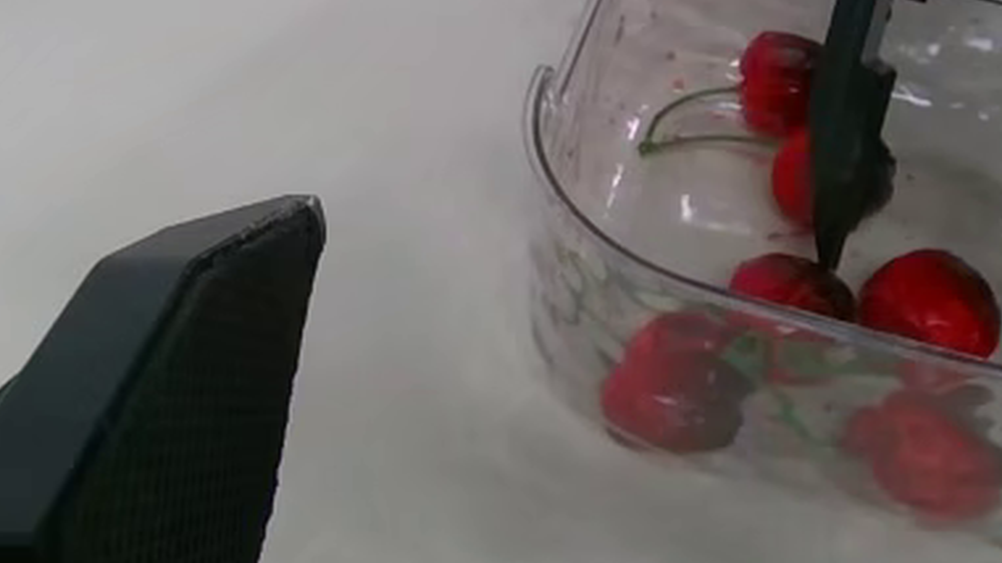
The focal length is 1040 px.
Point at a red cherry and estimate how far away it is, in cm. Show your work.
Position in the image: (674, 395)
Edge pixels: (613, 368), (744, 396)
Span in pixels = √((744 − 613)² + (396 − 368)²) = 134 px
True span ≈ 2.8 cm
Distance = focal length × true span ÷ span in pixels = 1040 × 2.8 ÷ 134 = 21.7 cm
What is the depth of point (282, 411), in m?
0.09
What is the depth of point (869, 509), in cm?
22.3
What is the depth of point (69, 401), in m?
0.06
